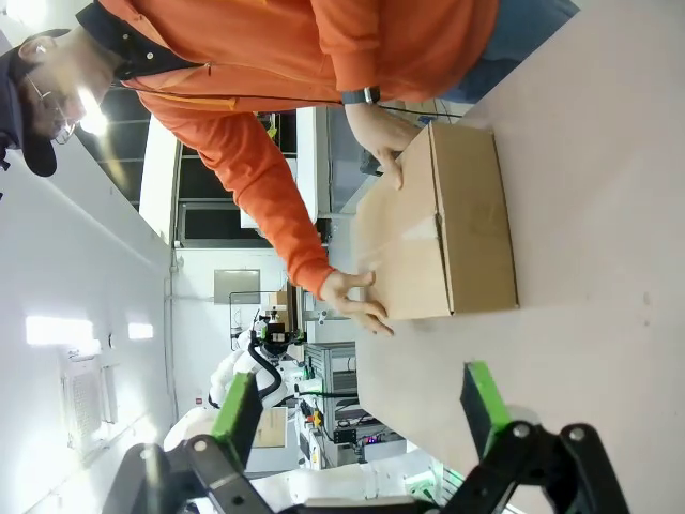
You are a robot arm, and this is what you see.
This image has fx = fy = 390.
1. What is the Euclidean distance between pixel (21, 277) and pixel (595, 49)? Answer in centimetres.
About 267.1 cm
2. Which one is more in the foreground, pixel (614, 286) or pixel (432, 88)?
Pixel (614, 286)
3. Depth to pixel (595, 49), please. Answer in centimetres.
About 30.3 cm
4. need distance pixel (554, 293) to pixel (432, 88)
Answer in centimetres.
About 44.9 cm
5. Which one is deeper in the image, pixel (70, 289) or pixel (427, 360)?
Pixel (70, 289)
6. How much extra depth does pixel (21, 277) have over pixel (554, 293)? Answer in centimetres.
About 137.2 cm
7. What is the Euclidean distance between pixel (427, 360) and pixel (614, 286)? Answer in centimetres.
About 44.6 cm
